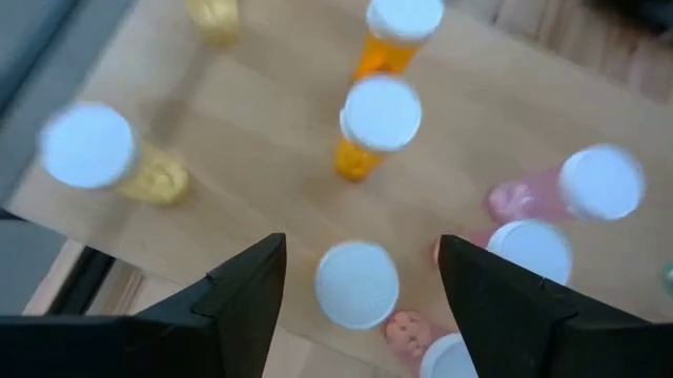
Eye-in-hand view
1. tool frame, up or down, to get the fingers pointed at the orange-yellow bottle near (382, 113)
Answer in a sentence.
For pointing at the orange-yellow bottle near (382, 113), the required vertical shift in the gripper's frame is up.
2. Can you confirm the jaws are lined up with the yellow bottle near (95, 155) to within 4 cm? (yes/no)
no
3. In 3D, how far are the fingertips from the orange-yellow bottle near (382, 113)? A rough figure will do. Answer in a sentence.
Measured at the fingertips, my distance to the orange-yellow bottle near (382, 113) is 4 cm.
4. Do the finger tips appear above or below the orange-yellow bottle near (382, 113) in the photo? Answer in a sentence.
The finger tips appear below the orange-yellow bottle near (382, 113) in the photo.
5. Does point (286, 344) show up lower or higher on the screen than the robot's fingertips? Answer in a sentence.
Point (286, 344) is lower in the photo.
